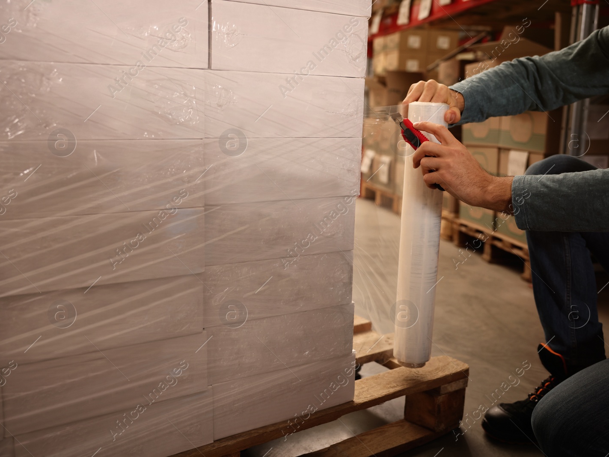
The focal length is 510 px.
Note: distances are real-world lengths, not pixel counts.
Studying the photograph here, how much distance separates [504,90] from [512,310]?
1581mm

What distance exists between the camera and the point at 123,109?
1.04m

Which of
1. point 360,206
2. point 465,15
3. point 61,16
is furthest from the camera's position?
point 465,15

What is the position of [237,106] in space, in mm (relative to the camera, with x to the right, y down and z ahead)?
(-150, -275, 1149)

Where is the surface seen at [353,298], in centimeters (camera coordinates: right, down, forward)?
(22, 31, 226)

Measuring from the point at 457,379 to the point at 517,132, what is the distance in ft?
7.32

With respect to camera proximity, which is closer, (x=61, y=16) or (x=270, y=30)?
(x=61, y=16)

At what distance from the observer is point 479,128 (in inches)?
149

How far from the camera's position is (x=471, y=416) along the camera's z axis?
5.95ft

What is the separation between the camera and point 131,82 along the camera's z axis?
1.04 meters

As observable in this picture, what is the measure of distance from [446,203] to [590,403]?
3258 millimetres

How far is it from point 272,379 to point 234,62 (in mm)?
799

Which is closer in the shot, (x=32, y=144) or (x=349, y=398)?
(x=32, y=144)

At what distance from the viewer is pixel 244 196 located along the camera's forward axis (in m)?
1.21

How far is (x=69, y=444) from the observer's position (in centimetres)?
114

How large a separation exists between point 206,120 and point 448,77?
3497 mm

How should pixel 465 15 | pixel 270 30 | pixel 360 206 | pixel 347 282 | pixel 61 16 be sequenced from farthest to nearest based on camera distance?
1. pixel 465 15
2. pixel 360 206
3. pixel 347 282
4. pixel 270 30
5. pixel 61 16

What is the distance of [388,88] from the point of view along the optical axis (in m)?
5.06

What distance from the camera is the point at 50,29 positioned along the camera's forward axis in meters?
0.96

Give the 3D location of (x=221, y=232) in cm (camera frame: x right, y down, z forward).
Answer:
(-19, 1, 120)

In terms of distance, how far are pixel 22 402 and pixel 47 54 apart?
0.70 meters

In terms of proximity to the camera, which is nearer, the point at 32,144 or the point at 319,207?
the point at 32,144

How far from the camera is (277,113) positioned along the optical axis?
121 cm
